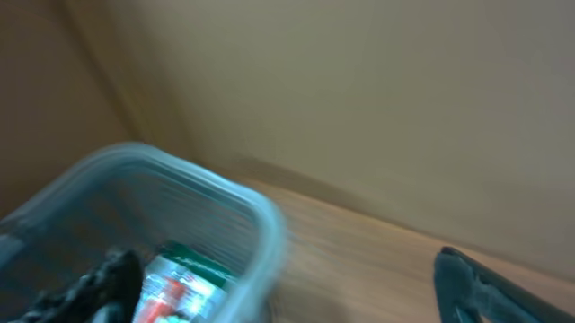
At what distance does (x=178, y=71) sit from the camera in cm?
56.3

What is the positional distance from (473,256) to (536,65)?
385 mm

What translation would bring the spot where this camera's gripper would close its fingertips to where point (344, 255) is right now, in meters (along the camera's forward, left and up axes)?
(0.482, -0.111, -0.151)

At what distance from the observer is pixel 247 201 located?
338 mm

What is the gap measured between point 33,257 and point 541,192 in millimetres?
709

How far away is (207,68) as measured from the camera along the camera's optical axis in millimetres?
526

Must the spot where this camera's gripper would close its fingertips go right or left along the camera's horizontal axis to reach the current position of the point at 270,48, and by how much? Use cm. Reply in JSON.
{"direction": "left", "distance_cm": 2.6}

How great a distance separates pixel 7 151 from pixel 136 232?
24.7 centimetres

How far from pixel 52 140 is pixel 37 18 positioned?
21.1 centimetres

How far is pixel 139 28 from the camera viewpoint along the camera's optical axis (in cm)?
52.7

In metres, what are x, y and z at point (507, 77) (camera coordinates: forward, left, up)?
(0.336, -0.255, 0.099)

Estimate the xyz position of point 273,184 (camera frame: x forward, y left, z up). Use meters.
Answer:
(0.700, 0.037, -0.053)

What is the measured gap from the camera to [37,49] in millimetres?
488

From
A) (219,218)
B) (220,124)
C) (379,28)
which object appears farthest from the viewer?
(220,124)

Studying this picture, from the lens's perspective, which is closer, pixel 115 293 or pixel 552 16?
pixel 115 293

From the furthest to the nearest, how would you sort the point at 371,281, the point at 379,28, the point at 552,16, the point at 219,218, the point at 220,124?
the point at 220,124, the point at 371,281, the point at 219,218, the point at 379,28, the point at 552,16

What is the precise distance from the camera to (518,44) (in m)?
0.310

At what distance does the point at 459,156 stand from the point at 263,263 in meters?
0.335

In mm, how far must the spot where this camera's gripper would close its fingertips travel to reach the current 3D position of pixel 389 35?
349

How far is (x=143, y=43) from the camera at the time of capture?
548 mm

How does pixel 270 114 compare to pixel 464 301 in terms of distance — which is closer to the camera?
pixel 464 301

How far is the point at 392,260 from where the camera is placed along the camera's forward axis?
56.3cm

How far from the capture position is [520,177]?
420mm

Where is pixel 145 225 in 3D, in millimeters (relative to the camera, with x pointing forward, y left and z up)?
(526, 260, -115)

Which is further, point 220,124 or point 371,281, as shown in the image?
point 220,124

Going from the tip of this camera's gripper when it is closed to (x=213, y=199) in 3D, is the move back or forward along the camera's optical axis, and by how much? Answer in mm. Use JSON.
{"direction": "forward", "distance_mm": 281}

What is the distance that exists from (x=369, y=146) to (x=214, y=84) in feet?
1.007
